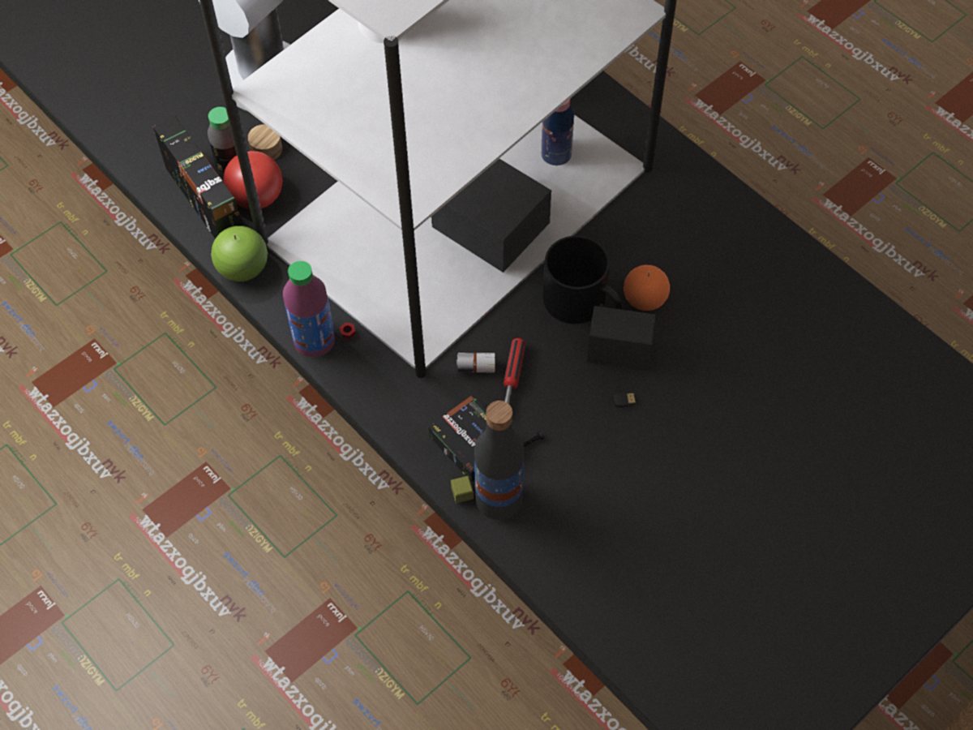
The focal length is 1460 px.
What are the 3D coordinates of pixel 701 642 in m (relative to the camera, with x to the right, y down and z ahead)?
(0.262, 0.338, 1.779)

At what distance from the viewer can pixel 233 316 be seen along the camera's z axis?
2.85m

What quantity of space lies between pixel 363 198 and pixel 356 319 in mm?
326

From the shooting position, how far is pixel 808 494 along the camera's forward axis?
73.99 inches

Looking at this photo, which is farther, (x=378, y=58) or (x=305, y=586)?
(x=305, y=586)

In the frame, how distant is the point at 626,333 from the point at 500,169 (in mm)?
311

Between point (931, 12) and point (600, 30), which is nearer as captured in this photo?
point (600, 30)

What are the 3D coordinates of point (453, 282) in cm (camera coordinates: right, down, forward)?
(-4.6, -11.5, 204.3)

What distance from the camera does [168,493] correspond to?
265.7 centimetres

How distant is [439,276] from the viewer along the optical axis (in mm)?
2049

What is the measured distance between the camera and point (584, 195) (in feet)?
6.95

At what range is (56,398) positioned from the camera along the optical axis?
276.0cm

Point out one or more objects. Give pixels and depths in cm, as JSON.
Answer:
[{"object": "screwdriver", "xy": [514, 367], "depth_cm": 195.7}, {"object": "bottle", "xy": [499, 465], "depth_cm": 173.9}]

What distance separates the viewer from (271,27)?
210.6cm

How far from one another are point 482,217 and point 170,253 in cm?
111.9

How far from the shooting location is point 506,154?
7.081ft

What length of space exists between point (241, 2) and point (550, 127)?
18.25 inches

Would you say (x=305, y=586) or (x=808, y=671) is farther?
(x=305, y=586)
